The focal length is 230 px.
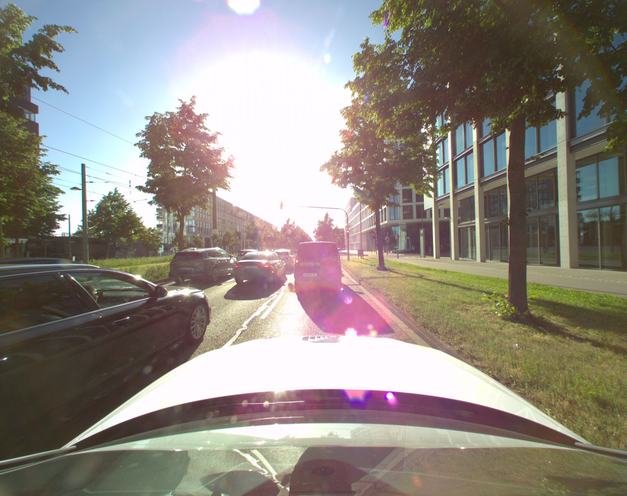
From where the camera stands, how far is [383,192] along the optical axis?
1266cm

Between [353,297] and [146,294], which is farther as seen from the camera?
[353,297]

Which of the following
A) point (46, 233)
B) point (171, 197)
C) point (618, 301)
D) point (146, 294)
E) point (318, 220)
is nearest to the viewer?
point (146, 294)

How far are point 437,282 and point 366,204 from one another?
7021 mm

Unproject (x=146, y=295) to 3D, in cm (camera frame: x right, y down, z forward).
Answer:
(-214, 61, 294)

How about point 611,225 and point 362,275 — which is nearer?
point 362,275

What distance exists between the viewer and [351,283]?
403 inches

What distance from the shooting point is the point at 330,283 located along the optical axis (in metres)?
8.68

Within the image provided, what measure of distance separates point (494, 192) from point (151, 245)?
5297cm

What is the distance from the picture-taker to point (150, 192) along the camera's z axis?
42.2ft

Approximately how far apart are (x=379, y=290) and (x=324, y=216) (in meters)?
63.0

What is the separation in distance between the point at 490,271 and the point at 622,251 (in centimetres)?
818

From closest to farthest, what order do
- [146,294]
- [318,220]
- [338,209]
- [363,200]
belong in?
1. [146,294]
2. [363,200]
3. [338,209]
4. [318,220]

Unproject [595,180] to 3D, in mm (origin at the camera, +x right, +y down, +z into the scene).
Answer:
(16394, -3837, 13840)

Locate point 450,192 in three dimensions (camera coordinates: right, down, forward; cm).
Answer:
(1470, -595, 2610)

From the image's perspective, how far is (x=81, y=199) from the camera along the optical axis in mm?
19729

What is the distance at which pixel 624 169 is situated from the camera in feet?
45.2

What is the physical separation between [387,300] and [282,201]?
777 inches

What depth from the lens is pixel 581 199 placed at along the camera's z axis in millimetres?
15155

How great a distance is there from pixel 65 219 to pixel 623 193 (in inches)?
1858

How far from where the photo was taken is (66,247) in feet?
102

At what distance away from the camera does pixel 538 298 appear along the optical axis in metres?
6.10

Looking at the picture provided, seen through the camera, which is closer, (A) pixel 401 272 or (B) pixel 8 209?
(A) pixel 401 272
